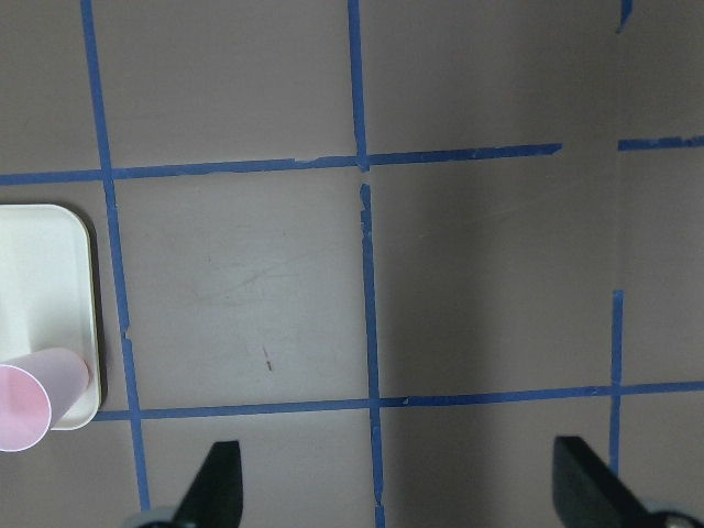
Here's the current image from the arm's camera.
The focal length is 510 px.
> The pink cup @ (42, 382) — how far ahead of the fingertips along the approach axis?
about 26 cm
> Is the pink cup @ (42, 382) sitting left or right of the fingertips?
left
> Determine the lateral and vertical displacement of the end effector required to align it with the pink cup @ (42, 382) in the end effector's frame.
left: 28 cm, down: 7 cm
